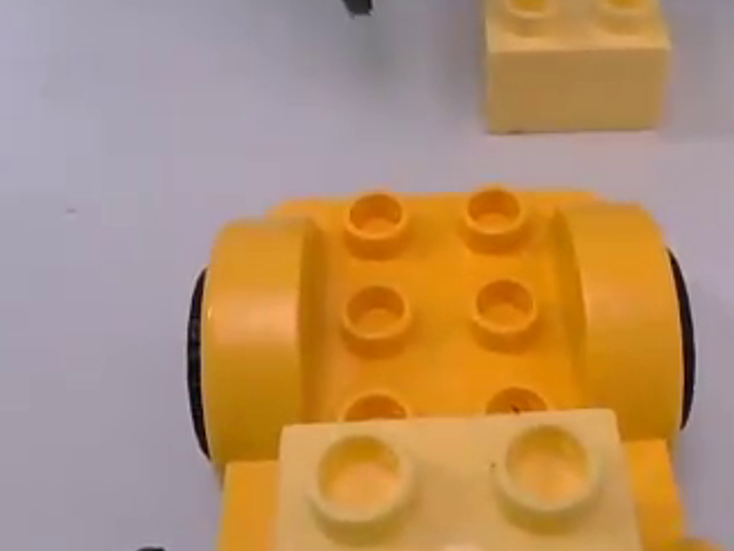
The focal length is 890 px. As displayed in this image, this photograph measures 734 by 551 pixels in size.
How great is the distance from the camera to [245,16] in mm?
197

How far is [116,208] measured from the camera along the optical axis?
0.164m

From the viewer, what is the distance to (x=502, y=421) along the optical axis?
8.3 cm

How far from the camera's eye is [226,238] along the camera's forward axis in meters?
0.113

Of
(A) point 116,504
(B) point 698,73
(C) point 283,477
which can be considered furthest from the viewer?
(B) point 698,73

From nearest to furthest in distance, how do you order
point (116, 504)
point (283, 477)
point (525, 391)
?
1. point (283, 477)
2. point (525, 391)
3. point (116, 504)

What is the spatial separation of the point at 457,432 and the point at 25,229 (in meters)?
0.107

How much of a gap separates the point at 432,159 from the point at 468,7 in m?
0.048

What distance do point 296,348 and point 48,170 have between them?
0.090 metres

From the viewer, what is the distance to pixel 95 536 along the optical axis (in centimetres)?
12.4

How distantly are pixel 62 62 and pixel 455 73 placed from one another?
0.270 feet

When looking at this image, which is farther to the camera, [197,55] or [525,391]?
[197,55]

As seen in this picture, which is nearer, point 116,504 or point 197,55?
point 116,504

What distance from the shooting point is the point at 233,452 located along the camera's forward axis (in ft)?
0.344

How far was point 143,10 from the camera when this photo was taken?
0.664 feet

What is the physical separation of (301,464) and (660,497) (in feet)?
0.134

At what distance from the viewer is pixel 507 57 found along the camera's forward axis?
6.00 inches

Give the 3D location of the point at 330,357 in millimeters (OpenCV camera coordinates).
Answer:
(-4, 10, 110)

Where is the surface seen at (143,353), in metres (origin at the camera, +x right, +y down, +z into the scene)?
(-0.034, 0.012, 0.142)

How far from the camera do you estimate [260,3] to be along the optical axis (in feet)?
0.656

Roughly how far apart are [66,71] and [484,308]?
0.389ft

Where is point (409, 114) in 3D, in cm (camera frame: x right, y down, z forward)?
(0.9, -3.1, 17.2)
